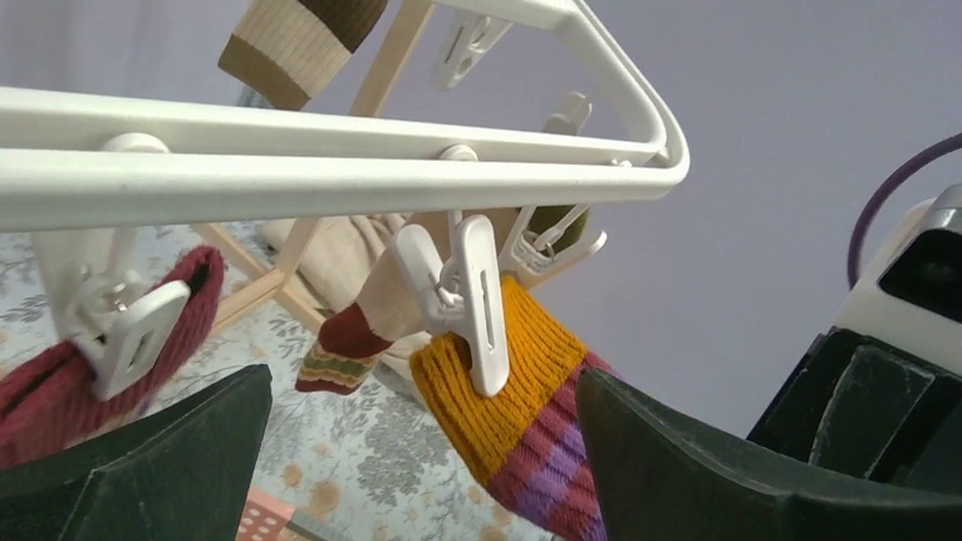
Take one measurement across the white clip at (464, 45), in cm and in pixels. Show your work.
Physical size ≈ 1.9 cm
Edges: (449, 31), (479, 59)
Size in pixels = √((479 − 449)² + (59 − 31)²) = 41 px
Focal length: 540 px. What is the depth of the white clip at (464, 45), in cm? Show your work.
Depth = focal length × physical size / size in pixels = 540 × 1.9 / 41 = 25.0 cm
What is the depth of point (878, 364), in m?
0.190
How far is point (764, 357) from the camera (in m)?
0.703
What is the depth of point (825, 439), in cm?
19.2
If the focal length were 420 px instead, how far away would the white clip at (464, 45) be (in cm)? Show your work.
Depth = focal length × physical size / size in pixels = 420 × 1.9 / 41 = 19.5 cm
